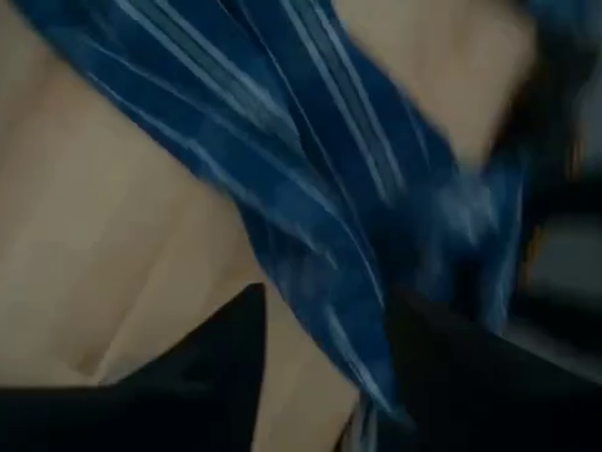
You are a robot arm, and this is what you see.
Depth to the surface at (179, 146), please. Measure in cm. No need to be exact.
29 centimetres

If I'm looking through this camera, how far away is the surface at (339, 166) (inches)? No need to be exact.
12 inches

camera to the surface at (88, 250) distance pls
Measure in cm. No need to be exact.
29 centimetres

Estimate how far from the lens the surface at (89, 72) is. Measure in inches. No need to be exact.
11 inches

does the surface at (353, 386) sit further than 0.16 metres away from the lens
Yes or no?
Yes

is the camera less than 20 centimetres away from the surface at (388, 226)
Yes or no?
No

